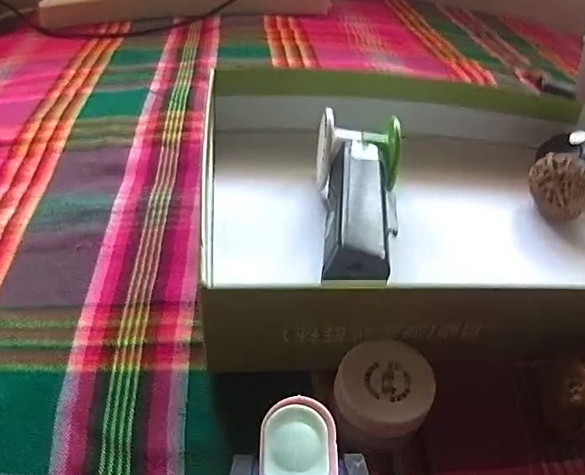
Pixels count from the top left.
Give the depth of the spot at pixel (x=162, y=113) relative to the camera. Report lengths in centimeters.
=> ~27.3 centimeters
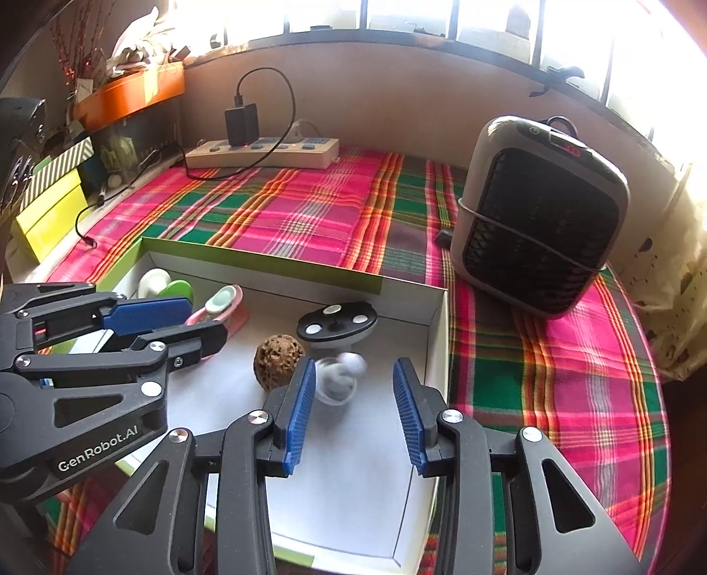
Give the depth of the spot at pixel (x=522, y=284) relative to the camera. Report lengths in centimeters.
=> ~16.5 centimeters
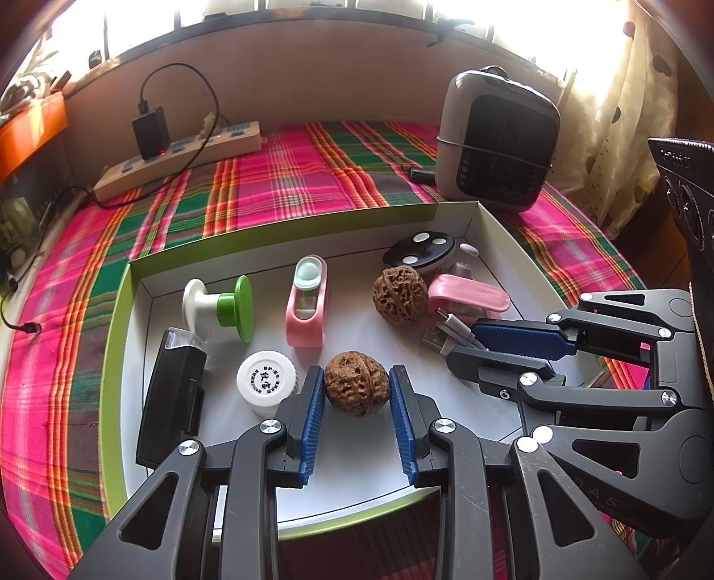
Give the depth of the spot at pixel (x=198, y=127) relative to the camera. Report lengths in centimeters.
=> ~32.3 centimeters
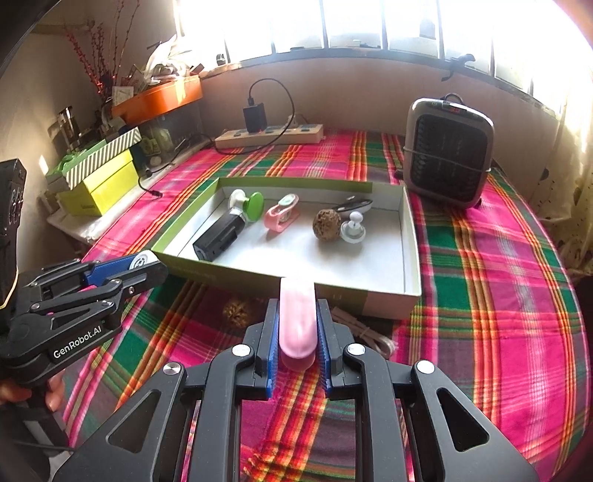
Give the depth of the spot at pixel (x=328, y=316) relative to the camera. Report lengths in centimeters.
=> ~10.1 centimeters
